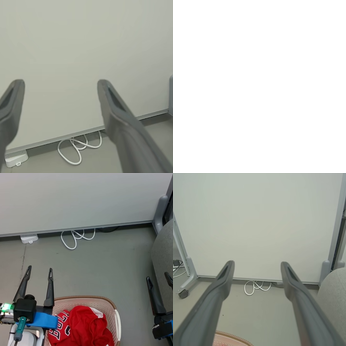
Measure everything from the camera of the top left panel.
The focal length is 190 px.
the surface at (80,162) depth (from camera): 0.784 metres.
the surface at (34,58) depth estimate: 0.652 metres.
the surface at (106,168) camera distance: 0.751 metres.
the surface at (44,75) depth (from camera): 0.688 metres.
